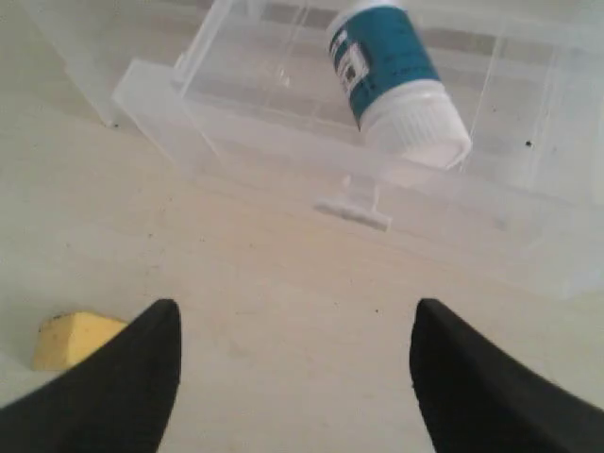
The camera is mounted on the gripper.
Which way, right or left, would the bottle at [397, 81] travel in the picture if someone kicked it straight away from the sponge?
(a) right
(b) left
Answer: a
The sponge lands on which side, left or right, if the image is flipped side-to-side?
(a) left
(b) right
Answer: b
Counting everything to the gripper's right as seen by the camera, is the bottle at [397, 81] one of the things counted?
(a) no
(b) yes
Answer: b
